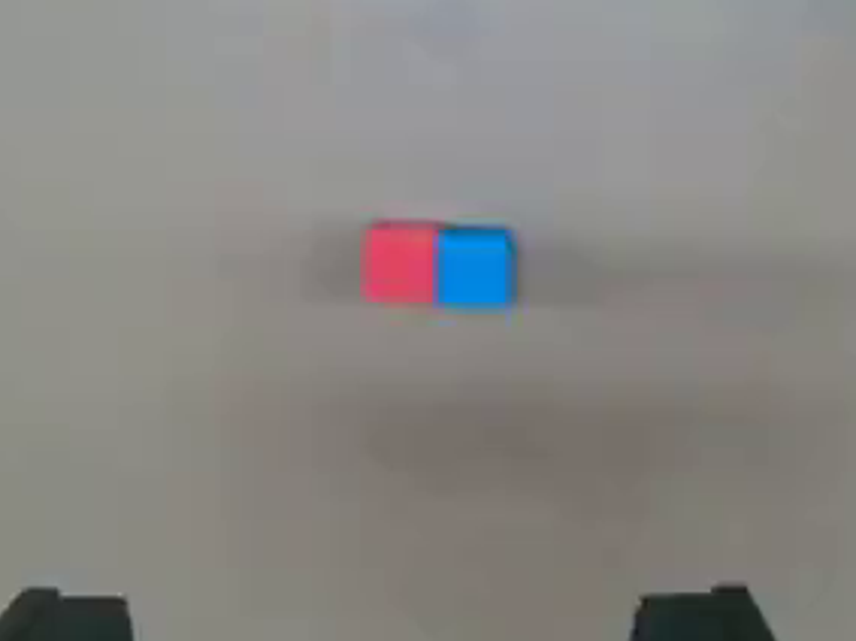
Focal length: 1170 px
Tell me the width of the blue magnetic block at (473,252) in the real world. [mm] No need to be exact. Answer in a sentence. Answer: The true width of the blue magnetic block at (473,252) is 38 mm.
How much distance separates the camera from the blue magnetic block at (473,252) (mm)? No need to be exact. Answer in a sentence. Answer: From where the picture was taken, the blue magnetic block at (473,252) is about 567 mm away.
